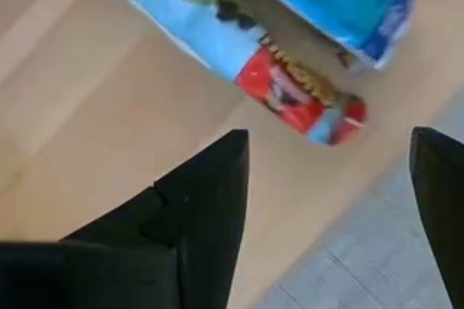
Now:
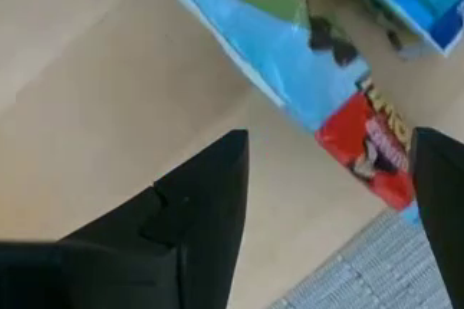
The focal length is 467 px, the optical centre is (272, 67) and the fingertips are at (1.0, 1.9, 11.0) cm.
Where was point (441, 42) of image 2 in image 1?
[373, 56]
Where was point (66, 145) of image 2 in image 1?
[101, 161]
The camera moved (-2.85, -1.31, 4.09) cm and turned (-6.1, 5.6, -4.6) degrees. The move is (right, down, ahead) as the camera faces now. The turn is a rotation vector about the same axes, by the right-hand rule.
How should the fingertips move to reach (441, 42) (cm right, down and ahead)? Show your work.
Match in image 1: (373, 56)
Lens distortion: small
Corrected for the turn = (373, 56) rotated by (6.1, -5.6, 4.6) degrees = (329, 13)
Shift in x = 329 - 441 = -112 px
Pixels from centre = 329 - 272 = 57 px
Depth = (focal length * move right - pixels from centre * move ahead) / shift = (467 * (-2.85) - 57 * 4.09) / (-112) = (-1330.95 - 233.13) / (-112) = -1564.08 / (-112) = 14.0 cm
Right of the camera = (x - centre x) * depth / focal length = (441 - 272) * 14.0 / 467 = 5.1 cm
Down from the camera = (y - centre y) * depth / focal length = (42 - 67) * 14.0 / 467 = -0.7 cm
Offset = (right, down, depth) - fingertips = (5.1, -0.7, 14.0) - (1.0, 1.9, 11.0) = (4.1, -2.6, 3.0) cm
Between the fingers? no
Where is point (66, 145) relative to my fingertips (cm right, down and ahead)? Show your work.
Match in image 1: (101, 161)
Lens distortion: small
Corrected for the turn = (101, 161) rotated by (6.1, -5.6, 4.6) degrees = (45, 97)
Shift in y = 97 - 145 = -48 px
Pixels from centre = 97 - 67 = 30 px
Depth = (focal length * move down - pixels from centre * move ahead) / shift = (467 * (-1.31) - 30 * 4.09) / (-48) = (-611.77 - 122.7) / (-48) = -734.47 / (-48) = 15.3 cm
Right of the camera = (x - centre x) * depth / focal length = (66 - 272) * 15.3 / 467 = -6.7 cm
Down from the camera = (y - centre y) * depth / focal length = (145 - 67) * 15.3 / 467 = 2.6 cm
Offset = (right, down, depth) - fingertips = (-6.7, 2.6, 15.3) - (1.0, 1.9, 11.0) = (-7.7, 0.7, 4.3) cm
Between the fingers? no
